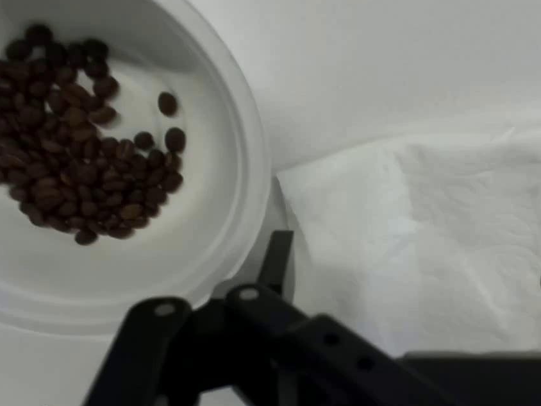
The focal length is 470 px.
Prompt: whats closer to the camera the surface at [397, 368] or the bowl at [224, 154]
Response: surface at [397, 368]

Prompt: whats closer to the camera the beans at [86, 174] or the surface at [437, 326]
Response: beans at [86, 174]

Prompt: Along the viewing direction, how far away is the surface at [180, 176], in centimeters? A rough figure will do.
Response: 24

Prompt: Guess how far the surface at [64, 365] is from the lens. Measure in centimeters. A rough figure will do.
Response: 29

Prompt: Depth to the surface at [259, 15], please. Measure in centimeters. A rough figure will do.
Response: 21

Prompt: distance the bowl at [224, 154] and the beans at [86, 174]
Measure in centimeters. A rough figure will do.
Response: 7

